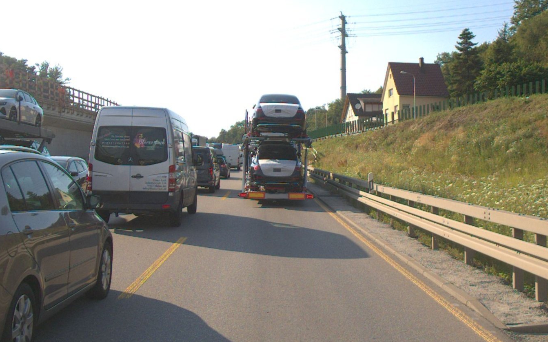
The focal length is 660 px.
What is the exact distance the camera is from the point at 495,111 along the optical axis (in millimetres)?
45215

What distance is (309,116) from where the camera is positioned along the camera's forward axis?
2171cm

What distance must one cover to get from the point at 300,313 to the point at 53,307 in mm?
2518

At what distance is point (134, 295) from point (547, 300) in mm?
4698

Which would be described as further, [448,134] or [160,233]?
[448,134]

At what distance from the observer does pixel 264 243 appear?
12890 millimetres

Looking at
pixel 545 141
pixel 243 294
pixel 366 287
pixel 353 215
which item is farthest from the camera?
pixel 545 141

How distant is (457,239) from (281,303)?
370 cm

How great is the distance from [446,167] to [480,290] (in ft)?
107

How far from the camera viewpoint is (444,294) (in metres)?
7.95

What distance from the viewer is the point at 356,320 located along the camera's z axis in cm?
655

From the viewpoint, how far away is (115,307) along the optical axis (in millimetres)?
6961

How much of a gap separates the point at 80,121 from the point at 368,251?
1852 inches

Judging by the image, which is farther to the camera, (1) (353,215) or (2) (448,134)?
(2) (448,134)

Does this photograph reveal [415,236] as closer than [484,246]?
No

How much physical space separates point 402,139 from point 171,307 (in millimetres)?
49366

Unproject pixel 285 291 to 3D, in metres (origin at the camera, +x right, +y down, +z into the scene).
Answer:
(0.15, 1.40, 8.09)

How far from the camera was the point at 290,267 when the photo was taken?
32.6ft

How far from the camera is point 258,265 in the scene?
998 centimetres

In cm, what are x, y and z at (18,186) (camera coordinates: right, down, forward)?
(-198, 12, 513)

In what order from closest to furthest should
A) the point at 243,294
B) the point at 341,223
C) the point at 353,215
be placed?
the point at 243,294, the point at 341,223, the point at 353,215

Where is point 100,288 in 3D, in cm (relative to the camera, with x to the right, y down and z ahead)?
(-182, 118, 692)

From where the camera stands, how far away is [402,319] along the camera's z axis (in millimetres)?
6686
